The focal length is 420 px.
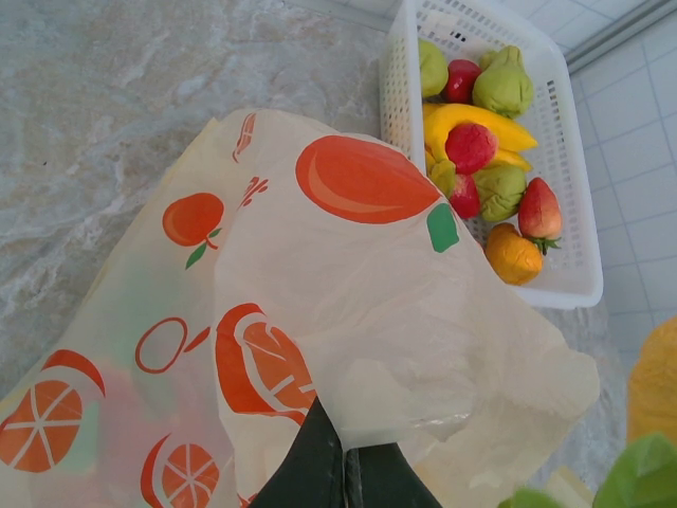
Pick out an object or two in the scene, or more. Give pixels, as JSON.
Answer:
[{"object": "plastic bag", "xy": [350, 307]}]

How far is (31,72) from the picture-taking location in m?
0.31

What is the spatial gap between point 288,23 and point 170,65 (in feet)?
0.49

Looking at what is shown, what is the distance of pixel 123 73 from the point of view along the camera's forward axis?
1.143 ft

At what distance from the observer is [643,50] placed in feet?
2.14

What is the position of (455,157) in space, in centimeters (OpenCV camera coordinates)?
(12.1, -10.1, 42.4)

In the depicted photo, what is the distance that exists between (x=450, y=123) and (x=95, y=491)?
0.41 meters

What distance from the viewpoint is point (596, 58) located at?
700mm

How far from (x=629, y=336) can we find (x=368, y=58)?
0.62 metres

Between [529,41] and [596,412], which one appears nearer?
[529,41]

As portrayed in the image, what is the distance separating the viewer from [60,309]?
28.8 cm

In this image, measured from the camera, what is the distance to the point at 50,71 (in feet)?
1.05

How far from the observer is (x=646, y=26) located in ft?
2.08

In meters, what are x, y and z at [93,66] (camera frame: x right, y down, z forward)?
(-0.200, -0.156, 0.337)

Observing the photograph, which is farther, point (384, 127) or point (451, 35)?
point (451, 35)

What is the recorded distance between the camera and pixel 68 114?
32.0 centimetres

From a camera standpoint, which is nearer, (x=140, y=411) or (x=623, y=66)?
(x=140, y=411)

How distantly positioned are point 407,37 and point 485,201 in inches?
8.07
